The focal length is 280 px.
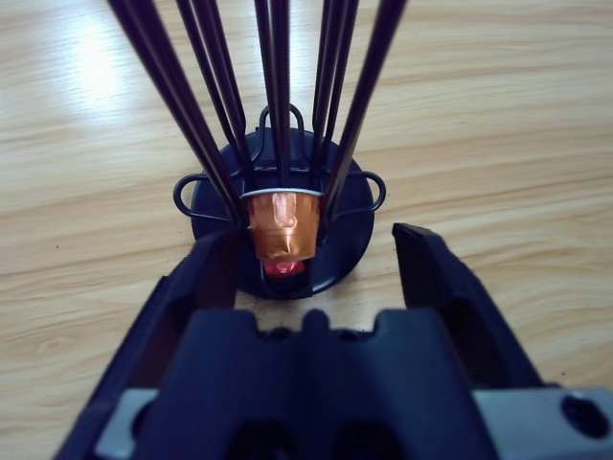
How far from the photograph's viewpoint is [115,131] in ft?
0.59

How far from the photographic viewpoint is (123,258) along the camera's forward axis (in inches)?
6.38

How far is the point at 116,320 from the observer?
0.505 ft

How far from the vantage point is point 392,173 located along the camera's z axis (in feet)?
0.63

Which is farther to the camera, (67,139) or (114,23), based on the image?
(114,23)

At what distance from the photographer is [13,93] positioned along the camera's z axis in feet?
0.59

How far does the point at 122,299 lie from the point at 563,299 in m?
0.27

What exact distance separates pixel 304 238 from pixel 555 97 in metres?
0.25

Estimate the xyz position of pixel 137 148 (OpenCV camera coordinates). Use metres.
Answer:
(-0.112, -0.060, 0.179)

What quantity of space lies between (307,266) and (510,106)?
7.85 inches

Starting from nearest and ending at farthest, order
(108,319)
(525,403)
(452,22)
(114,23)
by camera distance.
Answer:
(525,403), (108,319), (114,23), (452,22)

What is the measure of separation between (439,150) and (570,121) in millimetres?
118

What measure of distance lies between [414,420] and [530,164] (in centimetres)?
23.0

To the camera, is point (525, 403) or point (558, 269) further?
point (558, 269)

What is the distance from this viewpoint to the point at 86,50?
7.59 inches

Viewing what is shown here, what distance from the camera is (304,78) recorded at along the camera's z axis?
0.663 feet

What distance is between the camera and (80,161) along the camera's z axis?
0.569ft

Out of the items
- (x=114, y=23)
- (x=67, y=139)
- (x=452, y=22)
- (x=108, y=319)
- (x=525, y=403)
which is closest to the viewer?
(x=525, y=403)

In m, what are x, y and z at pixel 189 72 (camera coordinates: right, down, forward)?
(-0.086, -0.117, 0.194)

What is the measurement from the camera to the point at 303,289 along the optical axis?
0.516 ft

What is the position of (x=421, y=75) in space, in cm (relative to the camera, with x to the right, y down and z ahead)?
(8.1, -12.6, 21.3)

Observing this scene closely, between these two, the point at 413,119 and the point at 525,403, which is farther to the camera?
the point at 413,119

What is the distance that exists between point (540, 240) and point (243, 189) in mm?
197
